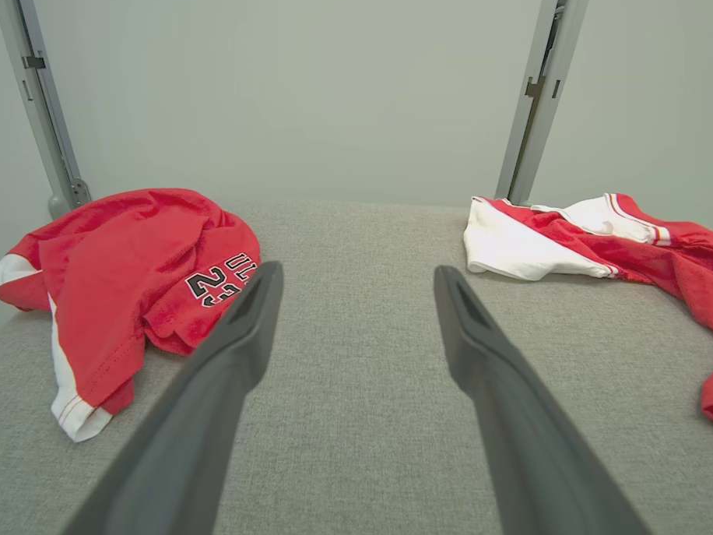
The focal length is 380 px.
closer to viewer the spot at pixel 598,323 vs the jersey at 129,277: The jersey at 129,277
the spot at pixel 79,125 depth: 76.9 centimeters
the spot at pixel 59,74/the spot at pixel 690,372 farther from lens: The spot at pixel 59,74
